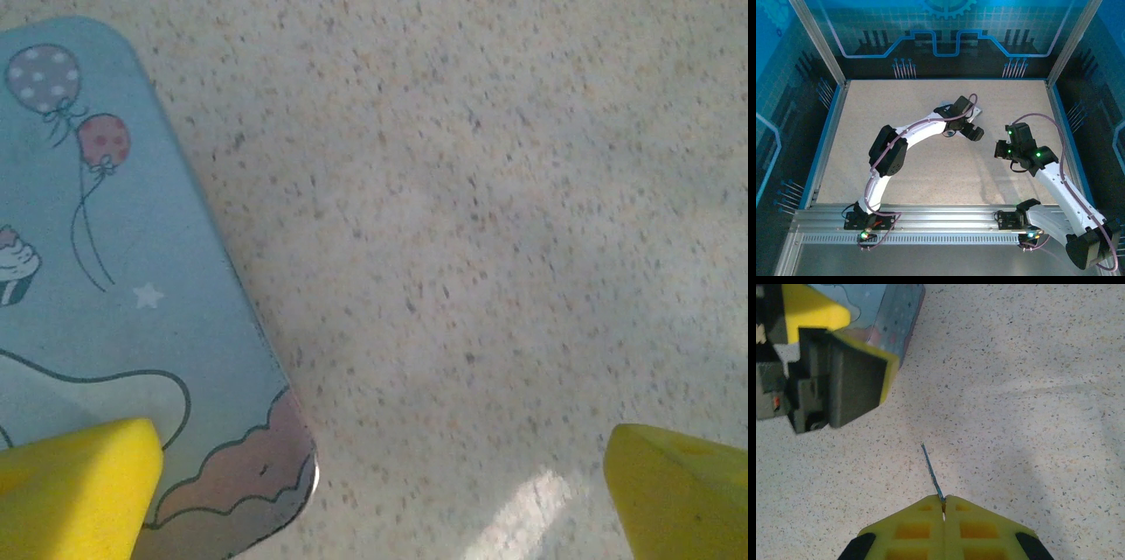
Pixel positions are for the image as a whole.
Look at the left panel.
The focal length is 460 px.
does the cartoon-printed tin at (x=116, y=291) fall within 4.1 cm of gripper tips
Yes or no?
No

